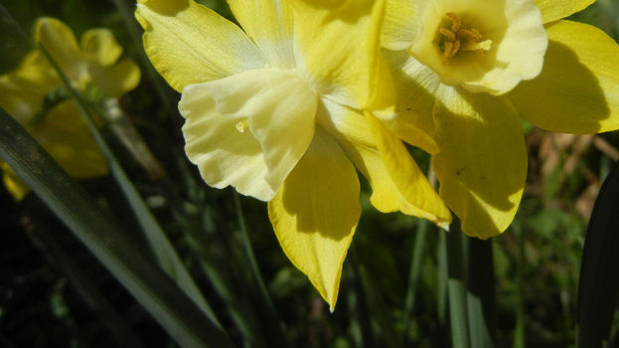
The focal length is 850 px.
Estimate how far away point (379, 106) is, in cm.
13.6
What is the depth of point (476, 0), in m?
0.148
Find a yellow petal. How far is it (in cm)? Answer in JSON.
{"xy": [318, 214], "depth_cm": 16.0}
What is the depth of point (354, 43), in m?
0.141
